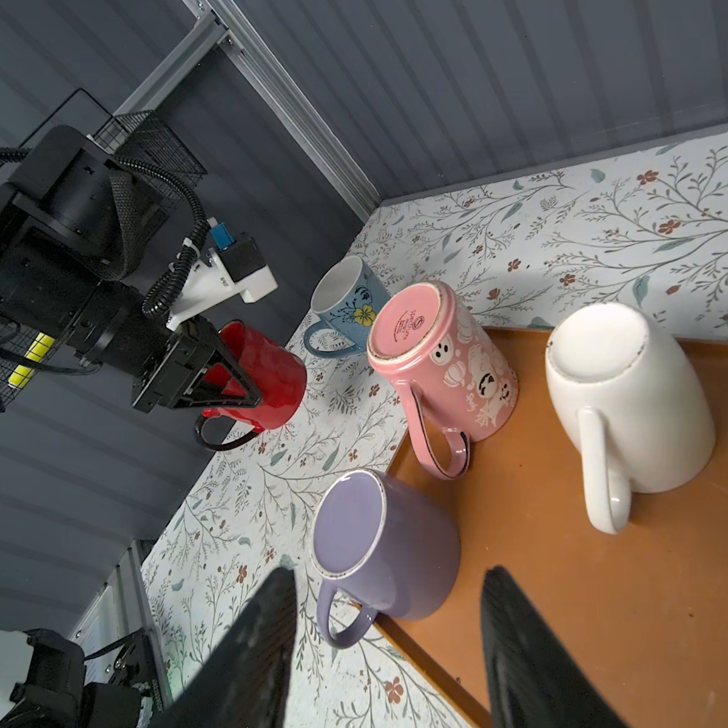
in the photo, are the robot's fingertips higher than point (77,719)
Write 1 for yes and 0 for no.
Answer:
1.
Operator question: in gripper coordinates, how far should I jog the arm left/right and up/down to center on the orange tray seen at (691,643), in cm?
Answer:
Right by 15.4 cm; down by 13.0 cm.
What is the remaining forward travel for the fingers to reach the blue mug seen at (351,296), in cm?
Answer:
35.9 cm.
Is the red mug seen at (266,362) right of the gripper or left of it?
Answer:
Left.
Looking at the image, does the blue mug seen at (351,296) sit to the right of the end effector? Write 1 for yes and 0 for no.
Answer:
0
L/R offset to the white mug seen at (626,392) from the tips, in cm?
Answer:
Right by 11.8 cm.
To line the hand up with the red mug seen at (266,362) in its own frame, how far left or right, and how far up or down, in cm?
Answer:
Left by 12.5 cm; down by 9.3 cm.
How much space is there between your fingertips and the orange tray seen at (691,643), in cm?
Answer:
21.3 cm.
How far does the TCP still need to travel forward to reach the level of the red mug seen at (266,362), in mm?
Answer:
290 mm.
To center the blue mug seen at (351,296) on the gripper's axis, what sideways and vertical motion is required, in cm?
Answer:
Left by 4.8 cm; down by 5.4 cm.
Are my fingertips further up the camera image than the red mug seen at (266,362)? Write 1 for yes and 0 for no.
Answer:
0.
